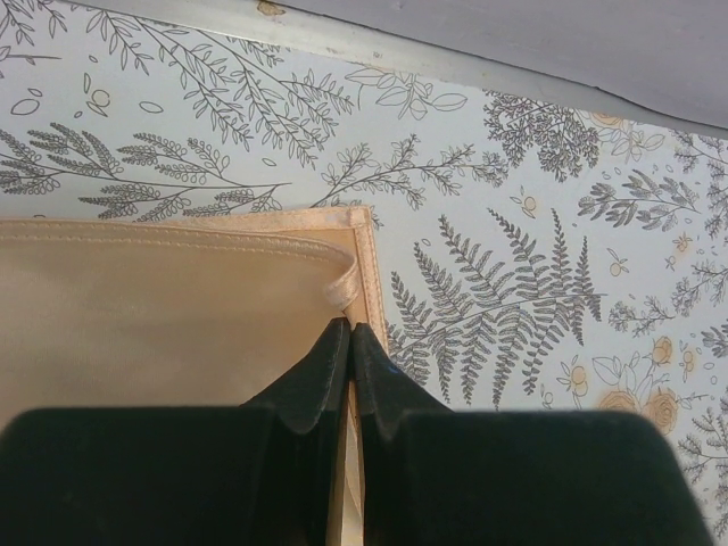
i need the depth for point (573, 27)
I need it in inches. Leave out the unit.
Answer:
8.2
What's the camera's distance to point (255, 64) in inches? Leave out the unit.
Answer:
7.1
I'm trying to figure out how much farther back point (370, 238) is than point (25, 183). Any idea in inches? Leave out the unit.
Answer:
1.9
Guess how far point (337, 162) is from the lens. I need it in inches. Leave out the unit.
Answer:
7.6
